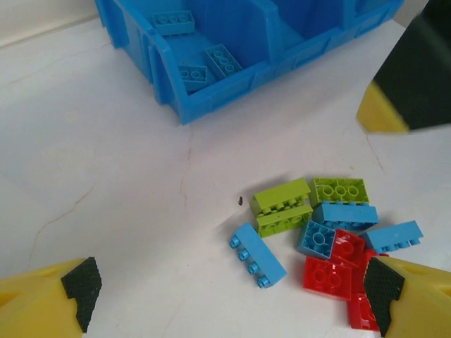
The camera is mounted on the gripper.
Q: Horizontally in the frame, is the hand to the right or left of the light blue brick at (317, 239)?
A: left
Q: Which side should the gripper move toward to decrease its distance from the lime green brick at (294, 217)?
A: right
